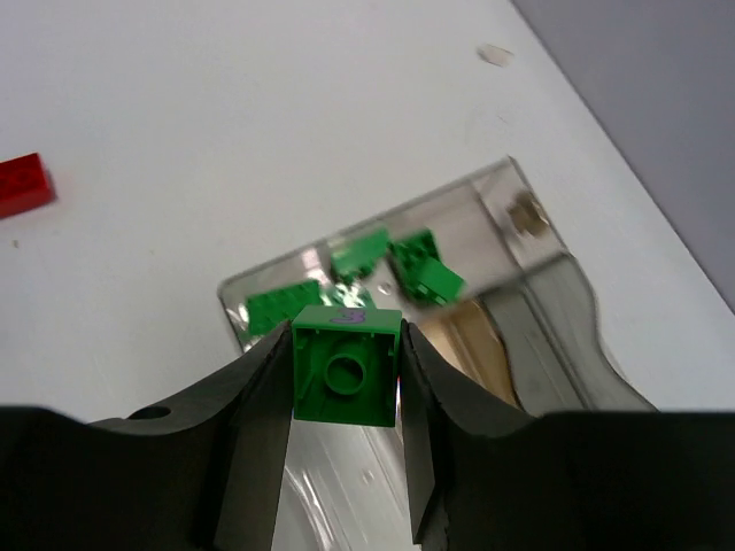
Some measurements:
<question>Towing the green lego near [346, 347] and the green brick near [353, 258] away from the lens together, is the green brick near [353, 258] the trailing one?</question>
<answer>No.</answer>
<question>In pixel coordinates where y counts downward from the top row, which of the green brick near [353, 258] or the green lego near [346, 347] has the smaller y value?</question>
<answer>The green brick.</answer>
